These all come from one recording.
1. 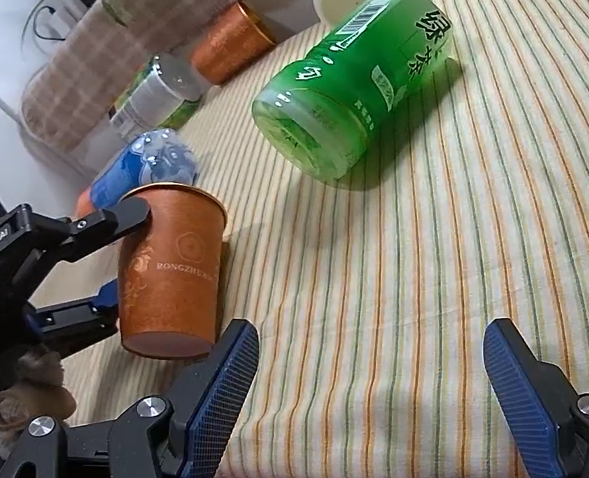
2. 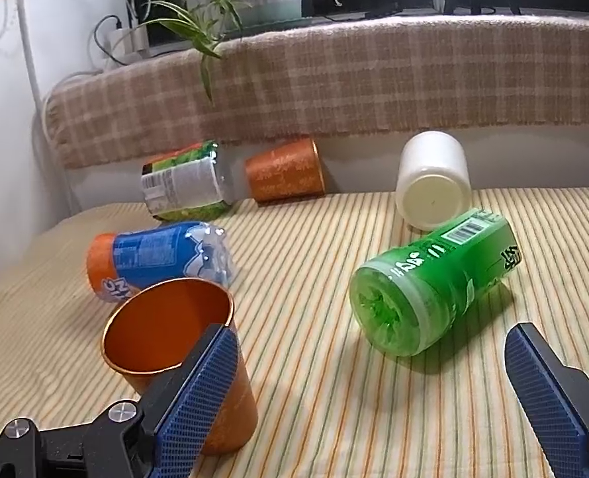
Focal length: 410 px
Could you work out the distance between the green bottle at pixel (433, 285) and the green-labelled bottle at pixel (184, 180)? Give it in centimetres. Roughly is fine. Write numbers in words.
Thirty-two centimetres.
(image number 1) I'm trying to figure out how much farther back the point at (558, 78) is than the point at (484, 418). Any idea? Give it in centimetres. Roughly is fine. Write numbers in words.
Five centimetres.
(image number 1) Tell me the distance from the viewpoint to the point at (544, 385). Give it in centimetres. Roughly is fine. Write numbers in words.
Seven centimetres.
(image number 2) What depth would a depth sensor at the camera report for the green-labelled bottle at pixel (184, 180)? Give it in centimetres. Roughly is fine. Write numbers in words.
Forty-four centimetres.
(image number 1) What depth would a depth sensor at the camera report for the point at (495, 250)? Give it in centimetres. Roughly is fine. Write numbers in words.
Fifteen centimetres.
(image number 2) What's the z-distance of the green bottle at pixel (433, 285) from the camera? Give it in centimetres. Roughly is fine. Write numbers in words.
Twenty-two centimetres.
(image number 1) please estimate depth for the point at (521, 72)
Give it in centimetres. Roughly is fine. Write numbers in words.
Eighteen centimetres.
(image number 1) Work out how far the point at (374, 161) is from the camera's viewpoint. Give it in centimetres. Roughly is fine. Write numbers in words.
Twenty-two centimetres.
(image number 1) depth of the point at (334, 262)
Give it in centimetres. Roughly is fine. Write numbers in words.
Twenty centimetres.
